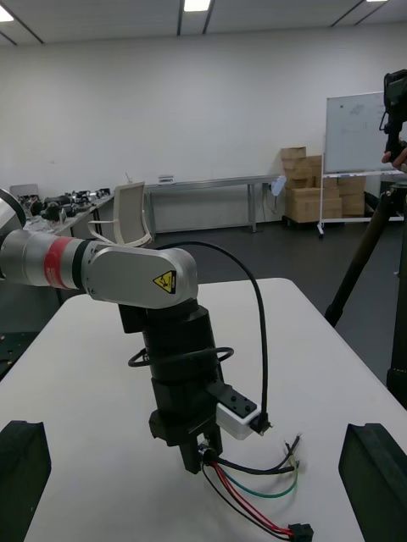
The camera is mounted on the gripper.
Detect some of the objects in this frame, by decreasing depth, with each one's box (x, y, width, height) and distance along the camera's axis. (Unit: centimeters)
1. cardboard box: [285, 176, 29, 14]; 458.2 cm
2. cardboard box: [285, 168, 27, 12]; 452.8 cm
3. cardboard box: [342, 192, 23, 25]; 450.6 cm
4. cardboard box: [285, 192, 58, 32]; 449.7 cm
5. cardboard box: [282, 158, 28, 13]; 448.3 cm
6. cardboard box: [307, 155, 15, 14]; 444.6 cm
7. grey metal table: [145, 175, 134, 64]; 444.1 cm
8. cardboard box: [288, 187, 52, 14]; 443.8 cm
9. cardboard box: [281, 147, 25, 12]; 443.7 cm
10. cardboard box: [337, 176, 29, 20]; 443.0 cm
11. cardboard box: [315, 175, 22, 15]; 440.8 cm
12. beige office chair: [9, 184, 30, 14]; 420.4 cm
13. whiteboard: [324, 92, 68, 82]; 397.1 cm
14. beige office chair: [88, 182, 63, 65]; 283.3 cm
15. grey metal table: [25, 194, 89, 42]; 251.4 cm

